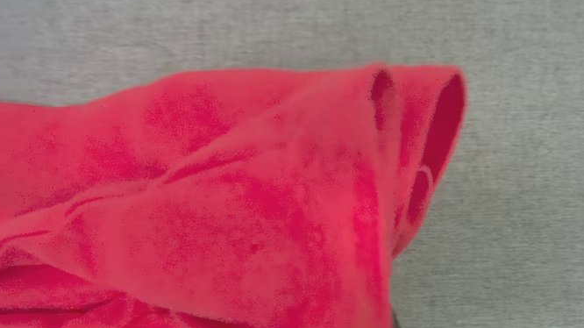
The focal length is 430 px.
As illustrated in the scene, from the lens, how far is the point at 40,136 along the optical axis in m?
0.164

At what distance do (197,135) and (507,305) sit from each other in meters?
0.127

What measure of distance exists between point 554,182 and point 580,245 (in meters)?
0.026

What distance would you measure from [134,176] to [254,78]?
53 millimetres

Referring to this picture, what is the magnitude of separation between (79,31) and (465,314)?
0.185 meters

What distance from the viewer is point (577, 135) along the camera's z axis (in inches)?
6.12

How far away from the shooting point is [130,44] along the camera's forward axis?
177 mm

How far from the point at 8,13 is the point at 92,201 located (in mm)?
97

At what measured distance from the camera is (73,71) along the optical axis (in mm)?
178

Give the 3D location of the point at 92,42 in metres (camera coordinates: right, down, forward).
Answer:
(-0.077, -0.047, 0.179)

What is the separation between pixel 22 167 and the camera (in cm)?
16.3

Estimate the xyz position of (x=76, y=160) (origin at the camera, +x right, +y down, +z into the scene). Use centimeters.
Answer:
(-7.5, -0.1, 15.8)

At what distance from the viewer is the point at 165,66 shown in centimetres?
17.4

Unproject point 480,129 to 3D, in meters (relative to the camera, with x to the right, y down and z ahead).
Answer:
(0.071, -0.013, 0.159)

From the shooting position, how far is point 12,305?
0.156m

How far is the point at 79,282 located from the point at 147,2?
0.108 metres

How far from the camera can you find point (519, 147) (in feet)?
0.514

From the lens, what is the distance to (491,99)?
0.160 m
